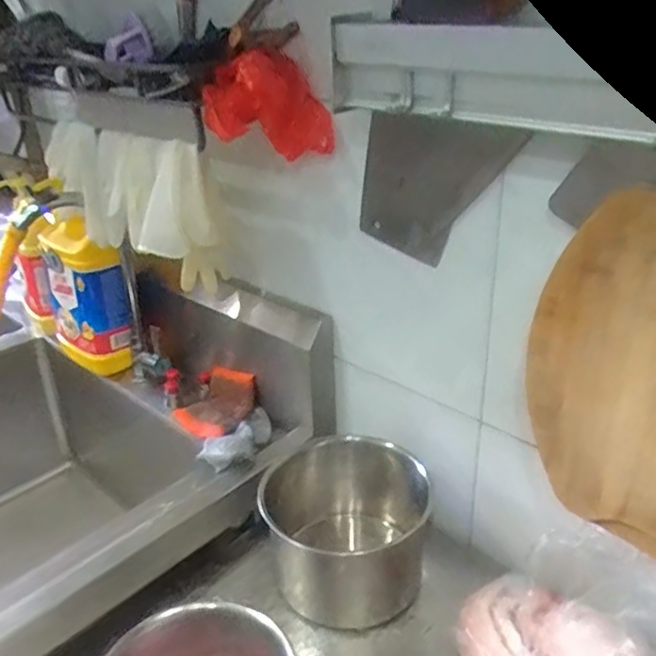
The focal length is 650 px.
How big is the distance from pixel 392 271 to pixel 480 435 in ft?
0.754

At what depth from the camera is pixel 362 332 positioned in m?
0.876

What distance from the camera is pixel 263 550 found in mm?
730

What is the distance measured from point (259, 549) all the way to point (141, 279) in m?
0.393

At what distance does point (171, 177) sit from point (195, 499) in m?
0.342

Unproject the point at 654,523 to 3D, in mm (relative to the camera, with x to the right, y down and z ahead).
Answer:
(242, 145, 478)

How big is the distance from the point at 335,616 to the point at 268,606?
0.070 m

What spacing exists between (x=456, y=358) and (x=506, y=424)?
23.7 centimetres

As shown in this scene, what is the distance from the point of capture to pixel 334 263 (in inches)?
30.58

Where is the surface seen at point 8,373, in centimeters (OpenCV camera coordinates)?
(-55.3, 7.9, 111.6)

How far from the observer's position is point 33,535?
42.82 inches

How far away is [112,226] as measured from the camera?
77.7cm

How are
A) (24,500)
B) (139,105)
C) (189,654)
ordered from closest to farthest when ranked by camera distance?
(189,654) < (139,105) < (24,500)

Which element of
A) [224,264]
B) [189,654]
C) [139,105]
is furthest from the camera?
[224,264]

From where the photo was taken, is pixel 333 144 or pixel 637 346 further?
pixel 333 144

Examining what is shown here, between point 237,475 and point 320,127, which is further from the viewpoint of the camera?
point 237,475

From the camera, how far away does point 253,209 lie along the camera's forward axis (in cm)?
75.4

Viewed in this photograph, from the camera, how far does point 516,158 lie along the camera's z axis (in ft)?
1.692

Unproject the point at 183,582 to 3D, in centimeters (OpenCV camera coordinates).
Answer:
(-15.4, 27.1, 68.5)

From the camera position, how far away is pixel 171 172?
0.659m

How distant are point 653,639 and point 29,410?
1.045 metres

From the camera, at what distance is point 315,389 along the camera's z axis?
800 millimetres

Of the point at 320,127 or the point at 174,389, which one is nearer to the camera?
the point at 320,127
